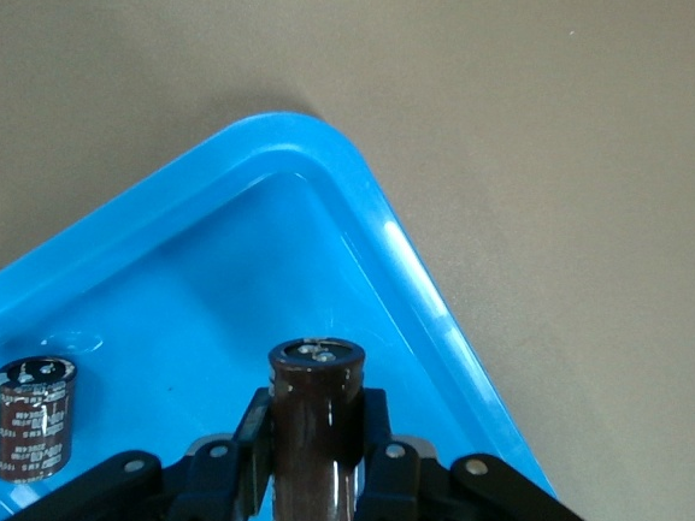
Of the spot at (186, 258) and the dark brown capacitor near (316, 431), the camera is farther from the spot at (186, 258).
Of the spot at (189, 189) and the spot at (598, 164), the one farther from the camera is the spot at (598, 164).
The estimated depth of the spot at (540, 457) from the camera is 0.258 meters.
In this image, the depth of the spot at (412, 143) is roughly 0.205 meters.
The spot at (666, 271) is at a depth of 0.233 meters.
The spot at (125, 294) lies at roughly 0.210 meters from the camera.
